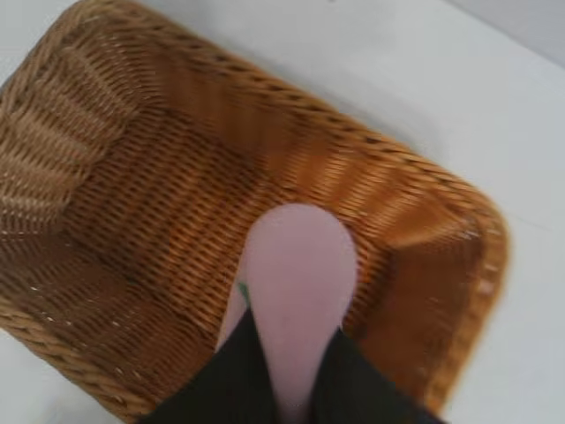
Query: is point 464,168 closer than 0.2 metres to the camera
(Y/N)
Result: N
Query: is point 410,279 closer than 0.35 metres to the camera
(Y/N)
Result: Y
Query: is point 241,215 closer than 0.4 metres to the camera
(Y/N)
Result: Y
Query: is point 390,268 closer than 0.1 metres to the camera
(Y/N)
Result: N
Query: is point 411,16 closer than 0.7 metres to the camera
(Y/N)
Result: Y
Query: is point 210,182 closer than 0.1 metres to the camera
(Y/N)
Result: N
